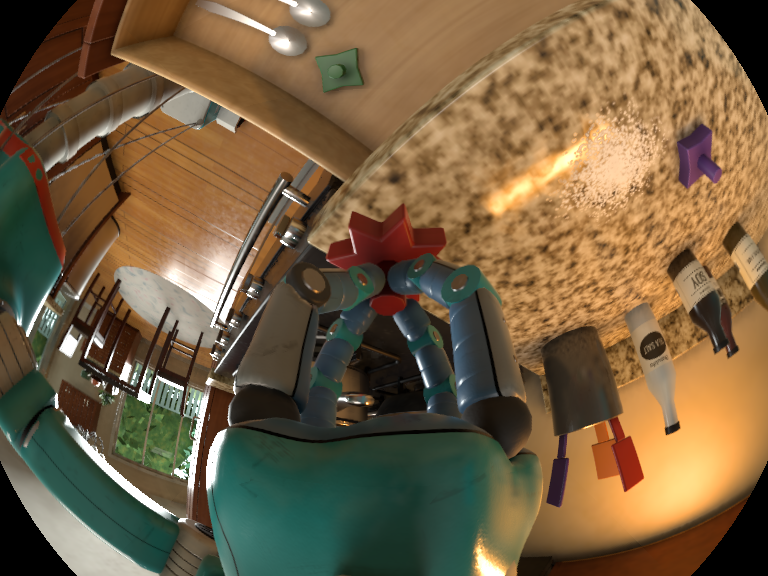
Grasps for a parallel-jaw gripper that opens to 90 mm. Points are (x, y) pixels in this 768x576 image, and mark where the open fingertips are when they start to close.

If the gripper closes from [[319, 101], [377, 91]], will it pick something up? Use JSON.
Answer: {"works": false, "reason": "misses"}

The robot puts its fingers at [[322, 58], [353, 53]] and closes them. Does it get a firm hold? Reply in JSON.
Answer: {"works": false, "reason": "too_narrow"}

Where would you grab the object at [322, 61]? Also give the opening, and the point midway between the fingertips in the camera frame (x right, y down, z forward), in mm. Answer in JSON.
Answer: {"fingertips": [[314, 69], [364, 62]], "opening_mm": 61, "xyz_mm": [-53, -263, 215]}

